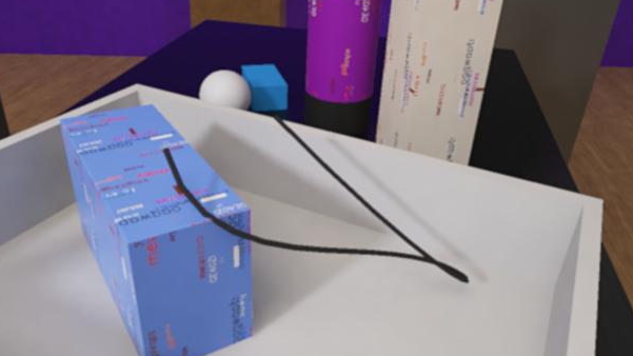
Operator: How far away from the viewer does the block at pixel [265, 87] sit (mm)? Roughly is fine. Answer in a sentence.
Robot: Relative to the camera, the block at pixel [265, 87] sits at a depth of 648 mm.
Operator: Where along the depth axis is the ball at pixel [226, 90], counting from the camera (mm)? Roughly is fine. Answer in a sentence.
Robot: The ball at pixel [226, 90] appears at a camera distance of 592 mm.
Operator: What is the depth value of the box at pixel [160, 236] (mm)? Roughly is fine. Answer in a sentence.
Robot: The photo places the box at pixel [160, 236] at a depth of 269 mm.
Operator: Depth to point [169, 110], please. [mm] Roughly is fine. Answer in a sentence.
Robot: Measured from the camera, point [169, 110] is 490 mm away.
